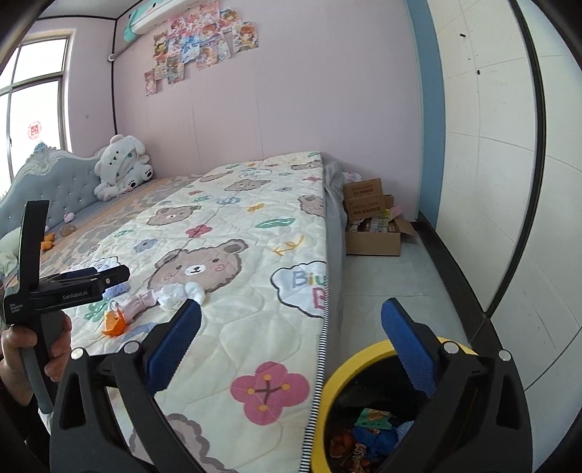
> Are the camera and point (436, 324) separated by more than 15 inches?
yes
> Please estimate how far point (270, 270) lies from point (155, 106). Reply in plain English.
85.4 inches or so.
> How far does the camera sit from point (224, 136)? Reply in plain English.
I'd estimate 64.3 inches.
> How long would a straight line from point (224, 136) to point (233, 128) be? Reply in plain English.
It's about 4.2 inches.
> Compare the depth of point (477, 199) and point (155, 106); which is closer to the camera? Reply in plain English.
Closer: point (477, 199)
> How far off is point (270, 270) from whoever took this picture? Reply in plain English.
Looks like 16.2 inches.
